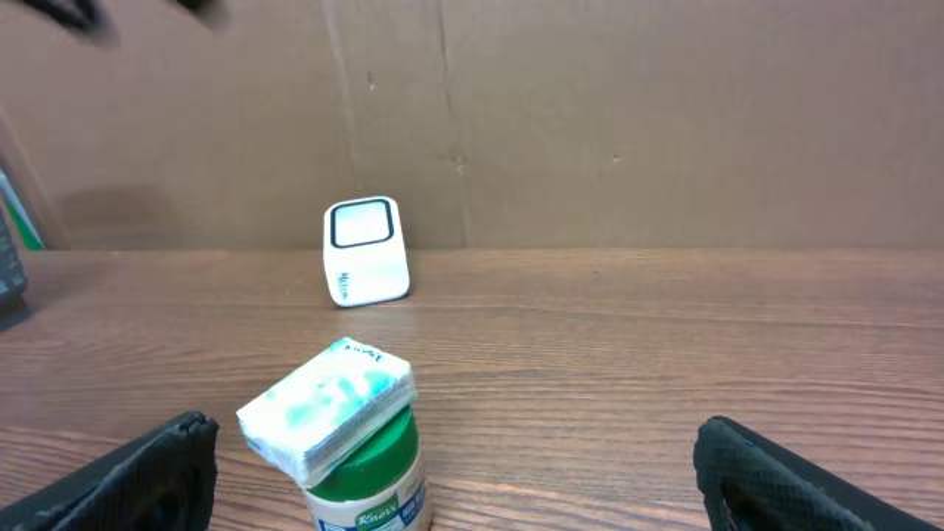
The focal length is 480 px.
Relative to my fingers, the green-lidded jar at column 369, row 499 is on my left.
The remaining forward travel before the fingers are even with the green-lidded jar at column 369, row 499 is 3.6 inches.
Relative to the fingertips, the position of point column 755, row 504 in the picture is lower.
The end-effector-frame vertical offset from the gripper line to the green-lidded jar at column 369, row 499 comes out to 5.2 inches down.
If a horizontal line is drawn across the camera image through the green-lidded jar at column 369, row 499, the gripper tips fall above it.
